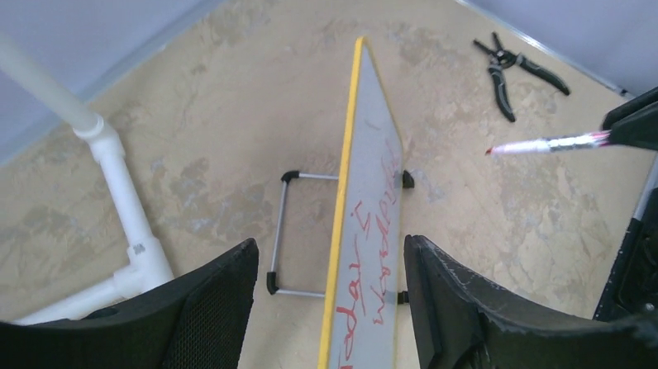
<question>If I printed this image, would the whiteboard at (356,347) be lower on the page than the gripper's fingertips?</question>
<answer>Yes.</answer>
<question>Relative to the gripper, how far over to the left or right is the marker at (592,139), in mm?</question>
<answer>Right 157 millimetres.</answer>
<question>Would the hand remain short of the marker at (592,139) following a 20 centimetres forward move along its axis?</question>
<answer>No.</answer>
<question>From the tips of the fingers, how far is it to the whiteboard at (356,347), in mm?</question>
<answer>Roughly 141 millimetres.</answer>
